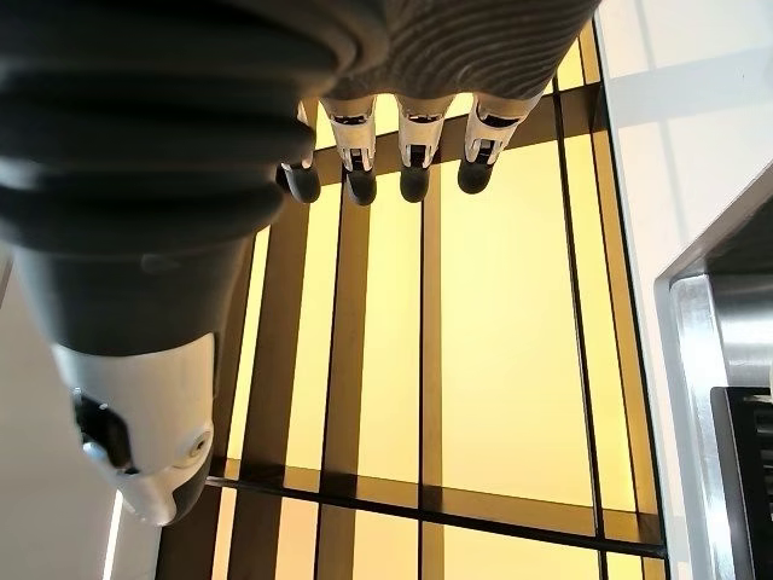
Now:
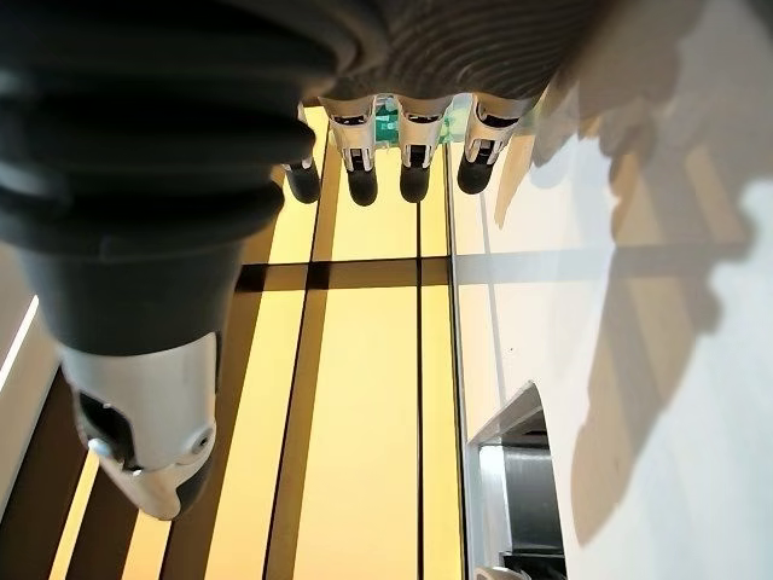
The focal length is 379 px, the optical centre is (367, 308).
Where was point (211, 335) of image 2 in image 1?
on the gripper
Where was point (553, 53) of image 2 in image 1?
on the gripper
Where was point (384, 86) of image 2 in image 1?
on the gripper
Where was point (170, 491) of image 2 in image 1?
on the gripper
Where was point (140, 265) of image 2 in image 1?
on the gripper
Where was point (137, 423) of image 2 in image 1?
on the gripper
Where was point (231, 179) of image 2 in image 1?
on the gripper
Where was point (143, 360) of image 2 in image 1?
on the gripper
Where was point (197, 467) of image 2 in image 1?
on the gripper
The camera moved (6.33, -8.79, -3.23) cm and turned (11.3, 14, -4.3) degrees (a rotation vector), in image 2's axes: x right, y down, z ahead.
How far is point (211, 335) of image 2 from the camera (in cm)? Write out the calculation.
Match in image 1: it moves with the camera, so can't triangulate
Depth ~ 6.7 cm
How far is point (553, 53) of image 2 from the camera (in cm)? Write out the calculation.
Match in image 1: it moves with the camera, so can't triangulate
Depth ~ 8.2 cm
